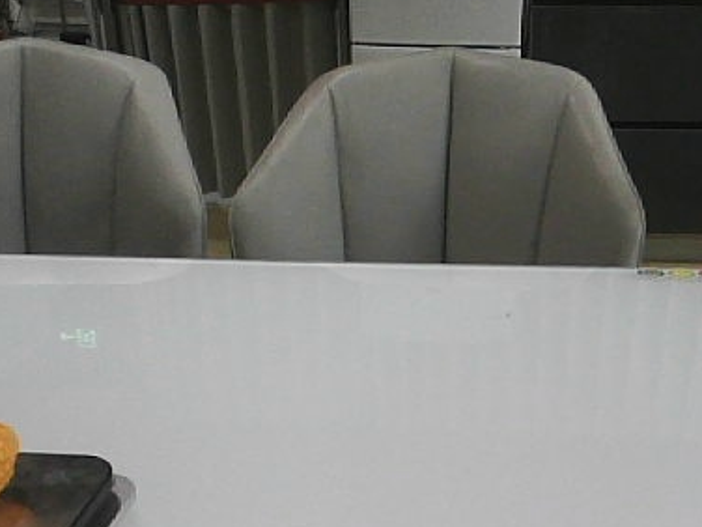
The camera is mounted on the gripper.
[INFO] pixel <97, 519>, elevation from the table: 3.2 cm
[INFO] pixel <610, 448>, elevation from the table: 0.0 cm
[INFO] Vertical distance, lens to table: 26.4 cm
